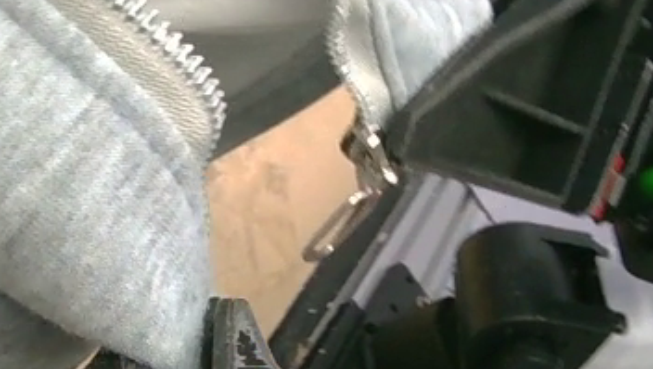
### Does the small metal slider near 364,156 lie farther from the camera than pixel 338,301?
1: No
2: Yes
1

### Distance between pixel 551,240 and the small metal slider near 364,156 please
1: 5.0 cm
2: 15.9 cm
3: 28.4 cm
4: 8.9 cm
3

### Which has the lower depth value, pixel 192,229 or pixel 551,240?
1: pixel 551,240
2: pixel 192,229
2

